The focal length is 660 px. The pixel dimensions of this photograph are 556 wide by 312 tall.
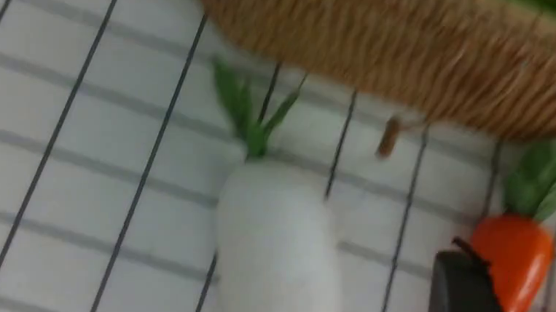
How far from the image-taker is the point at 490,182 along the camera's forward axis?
1.275ft

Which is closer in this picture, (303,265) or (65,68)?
(303,265)

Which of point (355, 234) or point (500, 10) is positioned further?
point (355, 234)

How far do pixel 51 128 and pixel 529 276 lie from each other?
0.833 ft

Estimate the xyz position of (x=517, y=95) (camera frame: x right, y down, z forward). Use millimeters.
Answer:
(118, -30, 321)

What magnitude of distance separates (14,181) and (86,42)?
81mm

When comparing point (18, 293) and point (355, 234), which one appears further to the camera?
point (355, 234)

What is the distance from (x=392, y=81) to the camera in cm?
34.1

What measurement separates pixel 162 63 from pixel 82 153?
0.06m

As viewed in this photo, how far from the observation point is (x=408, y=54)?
12.16 inches

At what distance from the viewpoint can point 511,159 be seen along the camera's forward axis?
15.61 inches

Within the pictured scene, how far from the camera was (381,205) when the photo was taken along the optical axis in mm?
368

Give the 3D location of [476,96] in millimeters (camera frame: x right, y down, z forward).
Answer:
(100, -30, 329)

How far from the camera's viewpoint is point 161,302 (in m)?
0.33

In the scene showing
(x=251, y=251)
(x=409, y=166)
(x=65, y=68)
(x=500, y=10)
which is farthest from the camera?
(x=409, y=166)

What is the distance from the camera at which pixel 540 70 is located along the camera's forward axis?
29.5cm

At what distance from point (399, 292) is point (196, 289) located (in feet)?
0.36

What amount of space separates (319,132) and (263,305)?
0.11 m

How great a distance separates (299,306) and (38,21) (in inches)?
7.80

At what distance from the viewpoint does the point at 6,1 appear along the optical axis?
0.34m

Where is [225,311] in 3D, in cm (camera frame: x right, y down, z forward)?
(-2.5, 7.4, 31.6)

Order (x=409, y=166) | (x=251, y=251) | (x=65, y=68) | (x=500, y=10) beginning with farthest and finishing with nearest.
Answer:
(x=409, y=166)
(x=65, y=68)
(x=251, y=251)
(x=500, y=10)

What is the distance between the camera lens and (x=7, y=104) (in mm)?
331
